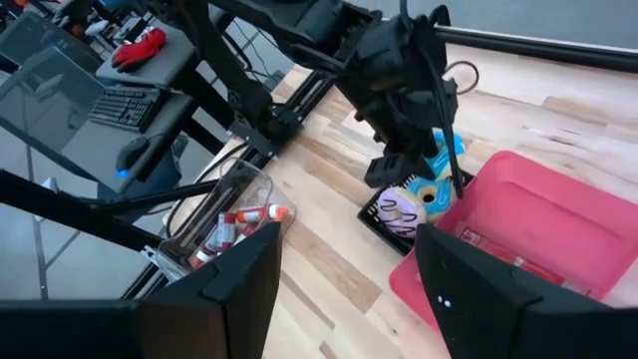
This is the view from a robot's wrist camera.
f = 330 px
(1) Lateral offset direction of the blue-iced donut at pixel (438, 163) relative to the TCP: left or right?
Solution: Right.
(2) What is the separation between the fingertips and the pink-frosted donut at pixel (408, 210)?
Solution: 15.2 inches.
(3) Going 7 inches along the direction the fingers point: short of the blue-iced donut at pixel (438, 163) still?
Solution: Yes.
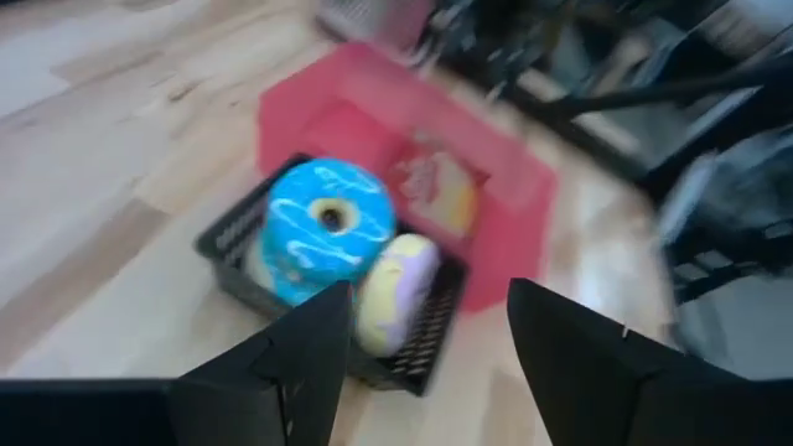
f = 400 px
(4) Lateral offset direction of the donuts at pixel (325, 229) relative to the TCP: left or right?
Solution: Left.
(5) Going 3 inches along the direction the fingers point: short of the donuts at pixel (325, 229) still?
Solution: Yes.
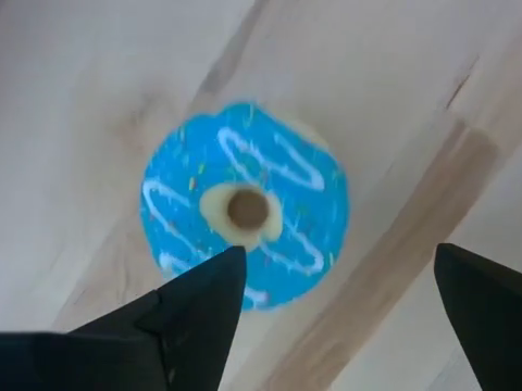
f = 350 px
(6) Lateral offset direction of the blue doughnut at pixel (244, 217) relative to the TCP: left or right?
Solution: Left.
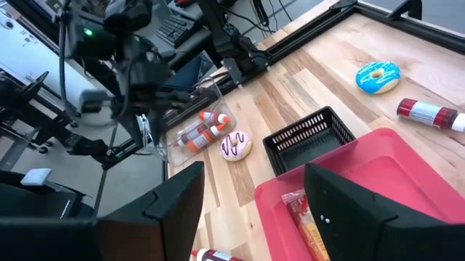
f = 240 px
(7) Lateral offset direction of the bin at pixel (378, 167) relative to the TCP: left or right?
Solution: Right.
